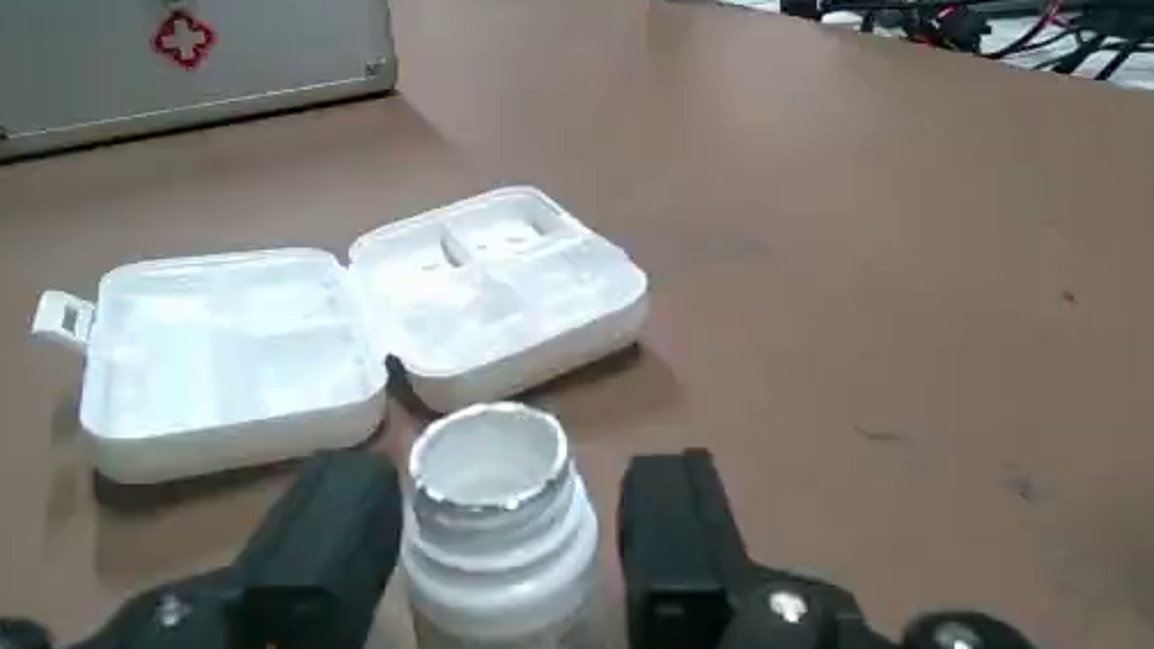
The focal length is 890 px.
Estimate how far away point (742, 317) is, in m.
0.285
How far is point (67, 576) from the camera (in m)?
0.198
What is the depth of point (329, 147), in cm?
48.4
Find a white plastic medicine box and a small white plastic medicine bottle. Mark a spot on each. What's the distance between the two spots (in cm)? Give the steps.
White plastic medicine box: pixel (352, 324), depth ~ 27.0 cm
Small white plastic medicine bottle: pixel (492, 622), depth ~ 13.5 cm
Difference across the image ~ 6.1 cm
Depth difference = 27.0 - 13.5 = 13.5 cm
Total distance = sqrt(difference across the image**2 + depth difference**2) = sqrt(6.1**2 + 13.5**2) = 14.8 cm
